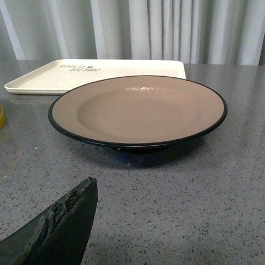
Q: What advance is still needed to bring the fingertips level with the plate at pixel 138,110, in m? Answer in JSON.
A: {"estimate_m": 0.223}
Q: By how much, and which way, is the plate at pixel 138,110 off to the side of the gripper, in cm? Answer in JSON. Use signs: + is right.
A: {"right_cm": -4.5}
